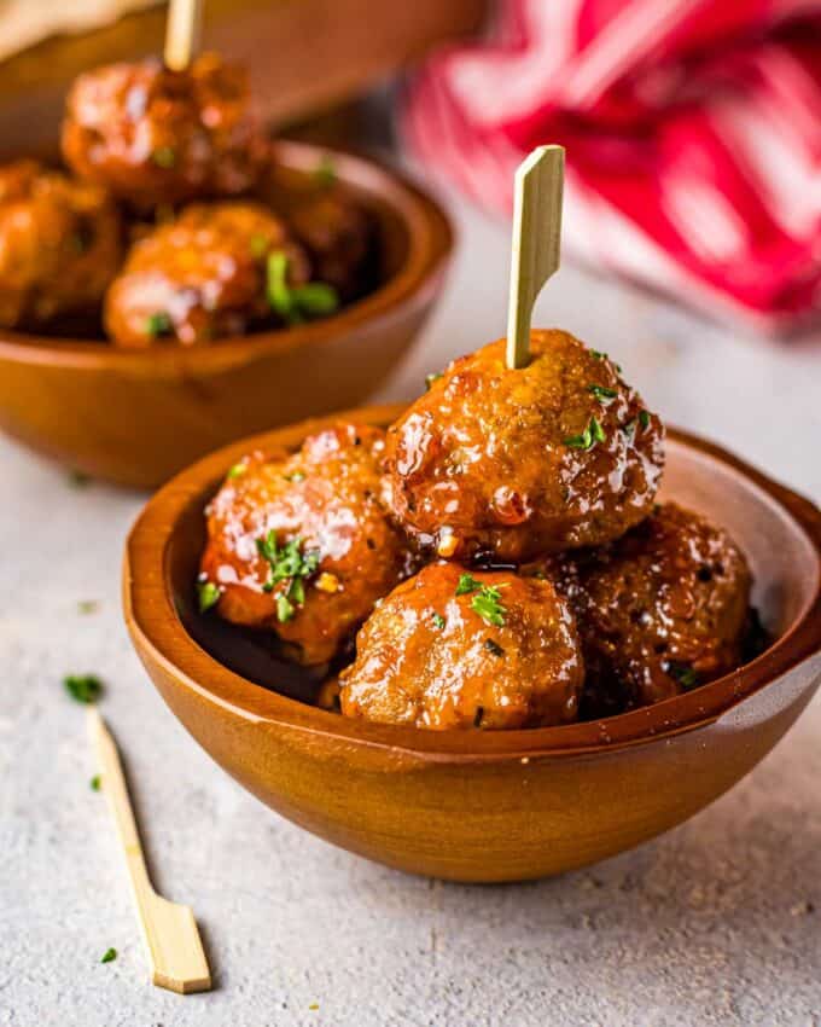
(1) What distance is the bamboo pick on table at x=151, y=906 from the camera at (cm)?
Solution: 33.1 cm
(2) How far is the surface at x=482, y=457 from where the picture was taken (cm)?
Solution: 30.6 cm
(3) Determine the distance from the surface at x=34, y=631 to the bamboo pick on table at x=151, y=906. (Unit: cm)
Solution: 8.5 cm
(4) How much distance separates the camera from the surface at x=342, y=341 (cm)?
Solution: 41.8 cm
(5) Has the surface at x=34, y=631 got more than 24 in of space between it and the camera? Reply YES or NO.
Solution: NO
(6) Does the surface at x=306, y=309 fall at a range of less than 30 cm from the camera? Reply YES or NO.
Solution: NO
